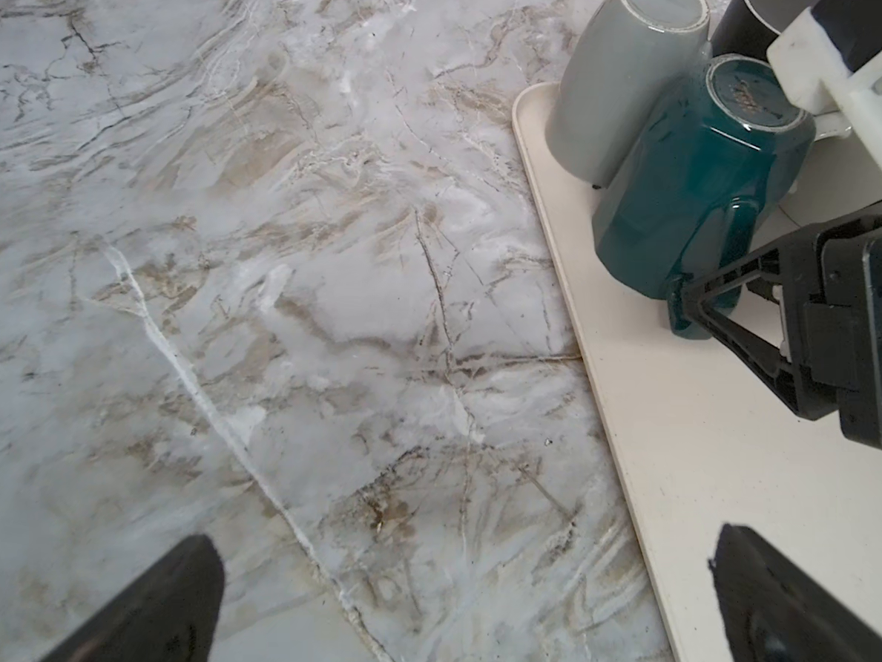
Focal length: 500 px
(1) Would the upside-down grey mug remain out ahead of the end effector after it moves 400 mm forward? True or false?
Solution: false
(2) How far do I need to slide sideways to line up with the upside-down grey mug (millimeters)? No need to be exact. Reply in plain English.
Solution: The left-right offset of the upside-down grey mug with respect to the end effector is 82 mm to the right.
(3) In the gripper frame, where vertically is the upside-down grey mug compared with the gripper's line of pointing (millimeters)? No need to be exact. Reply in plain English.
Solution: In tool coordinates, the vertical delta from the gripper's pointing axis to the upside-down grey mug is 56 mm up.
